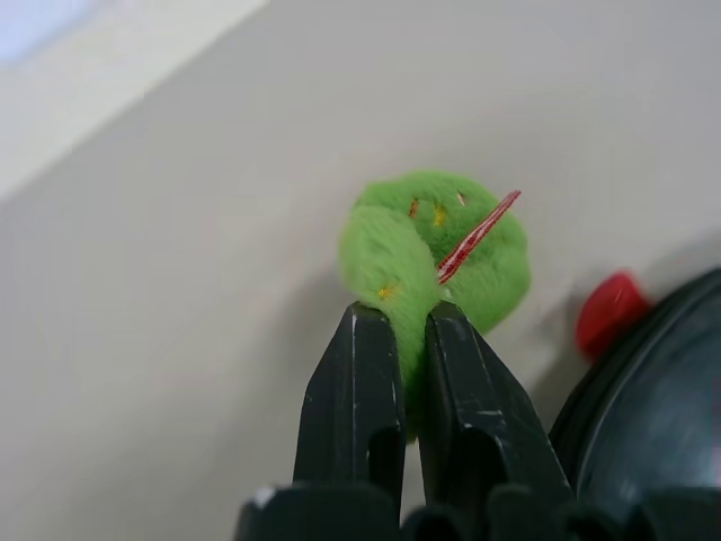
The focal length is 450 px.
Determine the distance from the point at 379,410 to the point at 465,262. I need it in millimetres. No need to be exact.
55
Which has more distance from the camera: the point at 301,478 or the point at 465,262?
point at 465,262
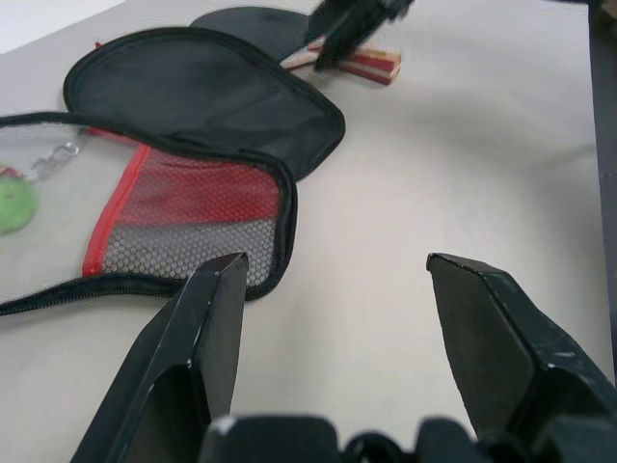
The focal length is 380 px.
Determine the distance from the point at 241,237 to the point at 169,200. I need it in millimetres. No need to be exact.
56
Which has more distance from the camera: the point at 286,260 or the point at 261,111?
point at 261,111
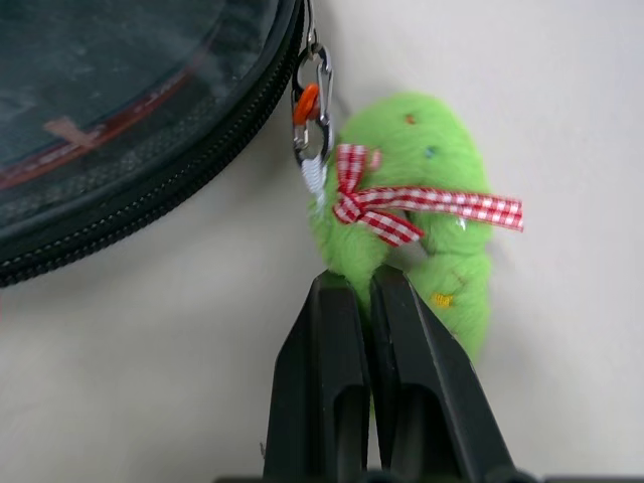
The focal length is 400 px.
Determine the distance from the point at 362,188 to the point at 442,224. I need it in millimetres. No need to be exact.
22
